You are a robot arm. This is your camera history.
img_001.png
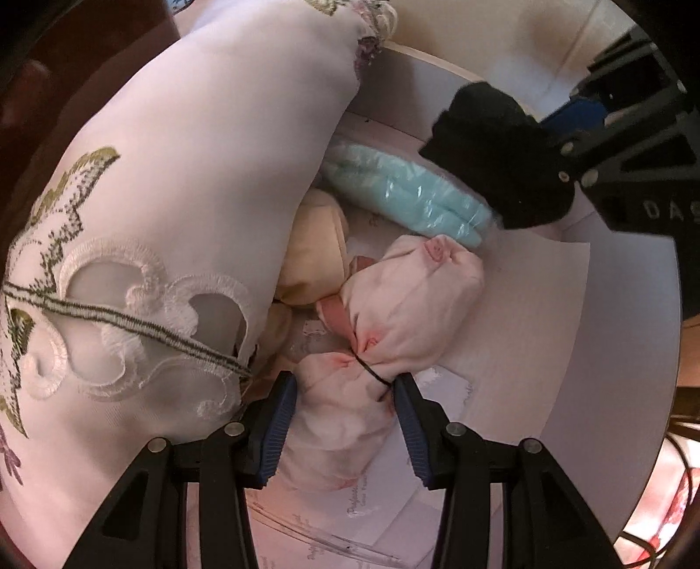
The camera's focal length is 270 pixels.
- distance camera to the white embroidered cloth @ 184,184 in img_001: 6.6 centimetres
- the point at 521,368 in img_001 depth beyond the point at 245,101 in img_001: 8.5 centimetres
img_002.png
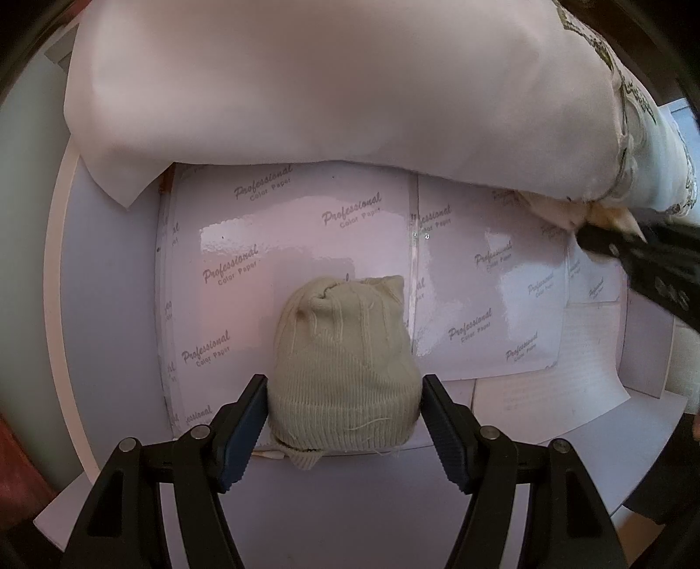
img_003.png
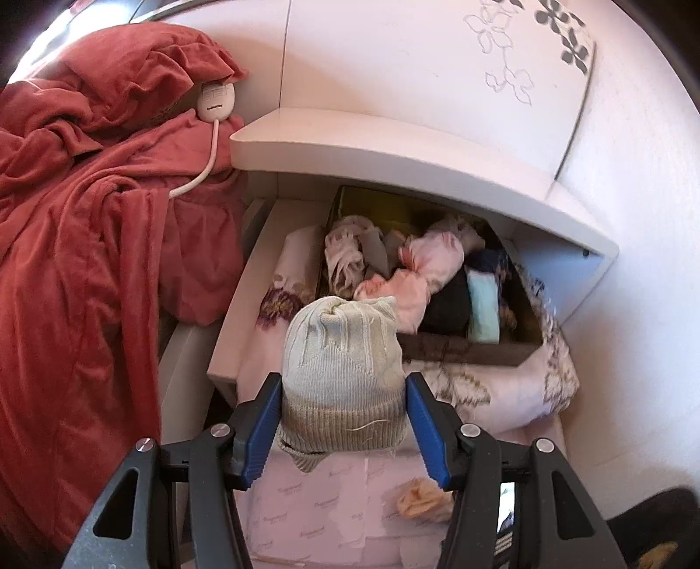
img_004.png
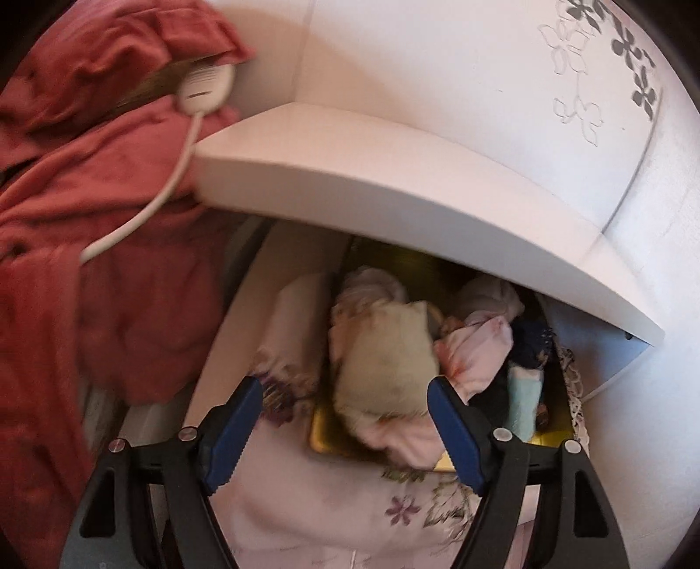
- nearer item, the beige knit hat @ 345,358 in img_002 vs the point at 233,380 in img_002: The beige knit hat @ 345,358 in img_002
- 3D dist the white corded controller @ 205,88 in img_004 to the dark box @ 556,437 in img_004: 51.5 centimetres
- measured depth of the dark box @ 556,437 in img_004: 20.5 centimetres
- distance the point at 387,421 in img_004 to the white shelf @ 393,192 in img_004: 13.7 centimetres
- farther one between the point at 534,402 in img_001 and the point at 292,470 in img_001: The point at 534,402 in img_001
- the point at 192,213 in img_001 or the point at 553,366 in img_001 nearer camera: The point at 192,213 in img_001
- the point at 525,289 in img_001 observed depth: 16.6 centimetres
